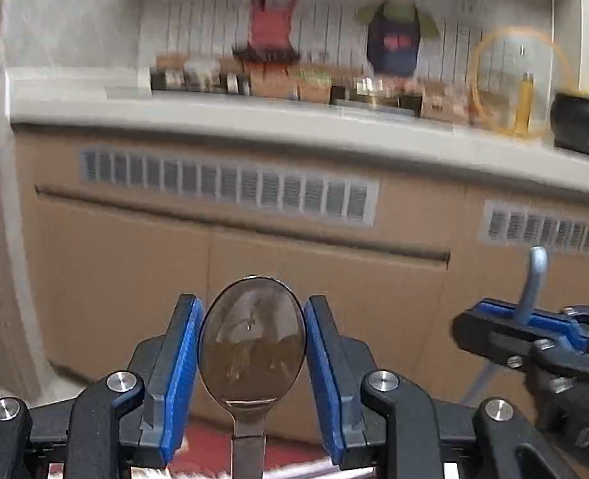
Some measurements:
What depth does the camera see the surface at (x=378, y=392) at?
A. 0.123 meters
B. 0.078 meters
=> B
Camera-to-metal spoon @ (x=251, y=346) range?
A. 0.207 meters
B. 0.106 meters
=> B
What is the distance between the camera and the surface at (x=158, y=348)?
A. 0.043 meters
B. 0.087 meters
=> B
distance the surface at (x=378, y=392) and the metal spoon @ (x=251, y=346)
A. 0.081 meters
B. 0.041 meters
C. 0.058 meters
D. 0.114 meters
=> B
